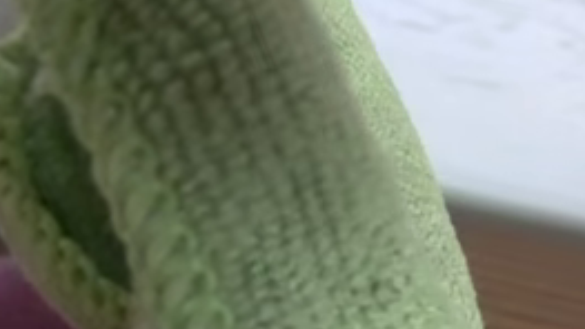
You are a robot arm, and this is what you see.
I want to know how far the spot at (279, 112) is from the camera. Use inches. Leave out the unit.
2.7
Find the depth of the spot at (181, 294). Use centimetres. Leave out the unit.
6.4
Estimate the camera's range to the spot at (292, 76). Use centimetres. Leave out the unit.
7.0
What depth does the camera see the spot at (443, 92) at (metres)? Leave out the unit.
0.328
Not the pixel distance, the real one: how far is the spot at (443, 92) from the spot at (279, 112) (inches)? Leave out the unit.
10.6
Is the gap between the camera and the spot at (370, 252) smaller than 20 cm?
Yes.
